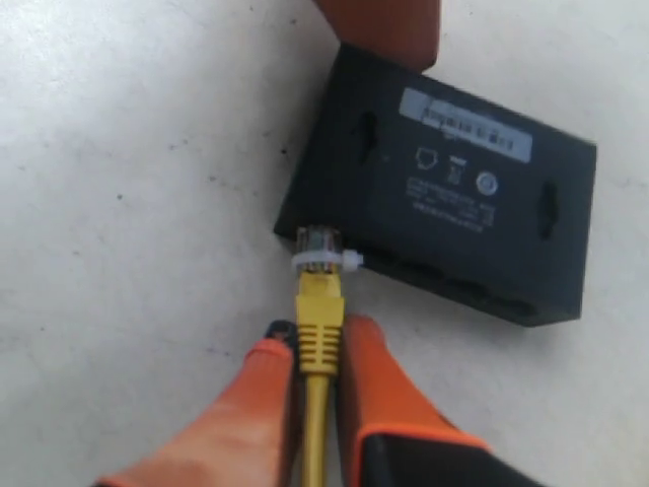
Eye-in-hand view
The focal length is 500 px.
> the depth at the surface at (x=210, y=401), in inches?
5 in
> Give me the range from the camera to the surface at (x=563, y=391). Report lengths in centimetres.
15 cm
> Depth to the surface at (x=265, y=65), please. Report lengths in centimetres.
16 cm
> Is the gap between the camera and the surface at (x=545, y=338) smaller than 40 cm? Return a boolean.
true
